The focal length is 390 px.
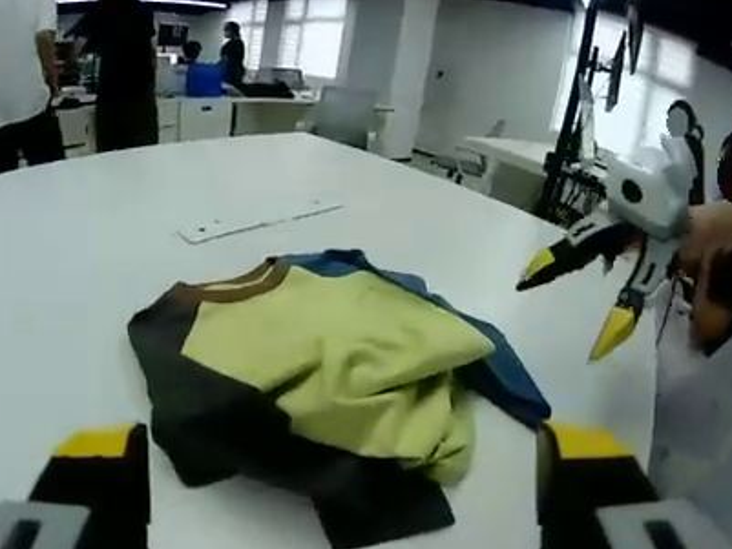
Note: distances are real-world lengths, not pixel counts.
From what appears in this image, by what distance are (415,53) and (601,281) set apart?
4487 millimetres

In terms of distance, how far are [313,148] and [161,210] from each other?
0.634 meters

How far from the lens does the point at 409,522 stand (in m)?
0.204

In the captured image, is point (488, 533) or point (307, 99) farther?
point (307, 99)

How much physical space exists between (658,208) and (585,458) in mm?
270

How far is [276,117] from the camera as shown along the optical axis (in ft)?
9.119

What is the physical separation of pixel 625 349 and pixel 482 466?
312mm

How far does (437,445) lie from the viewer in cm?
22.8

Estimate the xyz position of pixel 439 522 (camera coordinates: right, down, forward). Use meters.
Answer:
(0.049, 0.158, 0.206)

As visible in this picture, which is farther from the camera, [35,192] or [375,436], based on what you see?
[35,192]

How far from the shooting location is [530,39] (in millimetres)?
4010

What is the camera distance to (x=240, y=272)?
0.423 metres

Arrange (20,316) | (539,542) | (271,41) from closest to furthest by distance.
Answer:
(539,542)
(20,316)
(271,41)

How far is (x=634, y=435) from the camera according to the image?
289 millimetres

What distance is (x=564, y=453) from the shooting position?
92 mm

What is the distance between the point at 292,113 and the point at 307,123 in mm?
150

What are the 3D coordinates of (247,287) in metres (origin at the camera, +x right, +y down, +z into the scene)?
(-0.121, 0.013, 0.379)

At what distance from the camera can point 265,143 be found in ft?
3.504

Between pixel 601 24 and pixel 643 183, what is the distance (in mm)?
5105

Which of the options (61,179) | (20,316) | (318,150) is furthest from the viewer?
(318,150)

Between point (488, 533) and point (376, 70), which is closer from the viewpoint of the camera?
point (488, 533)

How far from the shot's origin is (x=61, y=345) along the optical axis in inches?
10.07

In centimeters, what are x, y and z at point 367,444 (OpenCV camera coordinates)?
(0.2, 10.3, 21.8)
